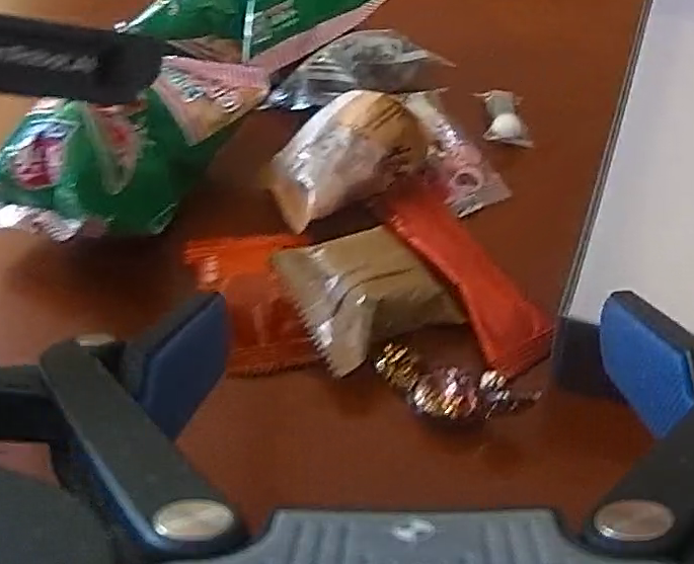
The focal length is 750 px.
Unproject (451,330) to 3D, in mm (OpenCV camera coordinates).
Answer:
(41, 20, 298)

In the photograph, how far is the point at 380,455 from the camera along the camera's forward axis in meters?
0.266

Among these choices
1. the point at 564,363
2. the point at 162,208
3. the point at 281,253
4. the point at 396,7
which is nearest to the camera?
the point at 564,363

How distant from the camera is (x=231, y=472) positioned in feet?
0.878

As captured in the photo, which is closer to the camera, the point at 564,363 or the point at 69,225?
the point at 564,363

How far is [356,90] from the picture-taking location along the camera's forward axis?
363 mm

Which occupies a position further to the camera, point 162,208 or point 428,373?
point 162,208

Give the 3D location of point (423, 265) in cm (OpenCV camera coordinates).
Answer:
(3.2, -0.7, 31.8)

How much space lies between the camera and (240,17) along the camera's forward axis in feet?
1.301

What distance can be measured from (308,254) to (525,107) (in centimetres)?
16.7

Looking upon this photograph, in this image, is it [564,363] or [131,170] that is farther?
[131,170]

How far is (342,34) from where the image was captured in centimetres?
38.1

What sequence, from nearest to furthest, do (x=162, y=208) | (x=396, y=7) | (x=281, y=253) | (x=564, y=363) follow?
1. (x=564, y=363)
2. (x=281, y=253)
3. (x=162, y=208)
4. (x=396, y=7)

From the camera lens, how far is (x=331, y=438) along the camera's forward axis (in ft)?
0.895

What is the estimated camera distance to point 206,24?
1.328ft

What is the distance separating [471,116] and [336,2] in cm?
10.3

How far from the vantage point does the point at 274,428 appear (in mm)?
278

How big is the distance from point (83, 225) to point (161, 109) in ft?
0.220

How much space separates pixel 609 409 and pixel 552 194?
11.9 cm

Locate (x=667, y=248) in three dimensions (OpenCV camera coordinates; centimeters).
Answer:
(13.9, -1.1, 31.0)

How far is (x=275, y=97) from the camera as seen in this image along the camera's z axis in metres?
0.397

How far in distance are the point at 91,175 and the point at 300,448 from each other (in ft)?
0.474

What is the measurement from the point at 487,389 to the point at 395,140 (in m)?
0.126
